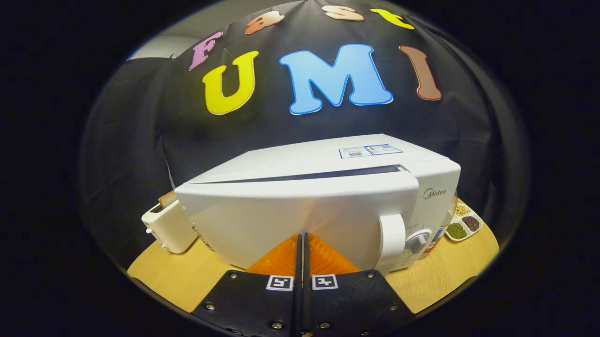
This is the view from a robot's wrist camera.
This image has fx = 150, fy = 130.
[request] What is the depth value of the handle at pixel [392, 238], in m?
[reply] Somewhere near 0.097 m.
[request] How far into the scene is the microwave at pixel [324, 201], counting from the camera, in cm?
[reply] The camera is 11.8 cm from the microwave at pixel [324, 201].
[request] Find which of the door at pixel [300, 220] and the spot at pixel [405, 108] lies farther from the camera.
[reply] The spot at pixel [405, 108] is farther.
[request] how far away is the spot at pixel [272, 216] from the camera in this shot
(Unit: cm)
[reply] About 13.7 cm from the camera.
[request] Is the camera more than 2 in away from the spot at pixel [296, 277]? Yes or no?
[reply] yes
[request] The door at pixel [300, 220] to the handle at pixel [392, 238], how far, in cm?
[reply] Roughly 8.1 cm in a straight line.
